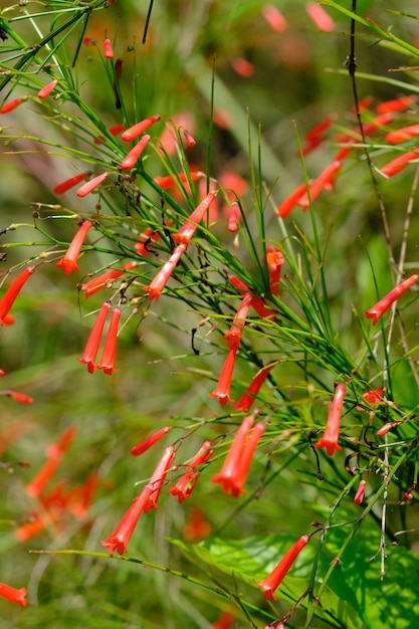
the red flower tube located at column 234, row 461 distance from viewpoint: 36 centimetres
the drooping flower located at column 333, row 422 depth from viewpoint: 37 centimetres
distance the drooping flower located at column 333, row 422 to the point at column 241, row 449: 3 centimetres
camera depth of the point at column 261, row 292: 44 centimetres
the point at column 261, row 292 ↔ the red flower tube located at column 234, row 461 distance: 10 centimetres
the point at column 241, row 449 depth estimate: 36 centimetres
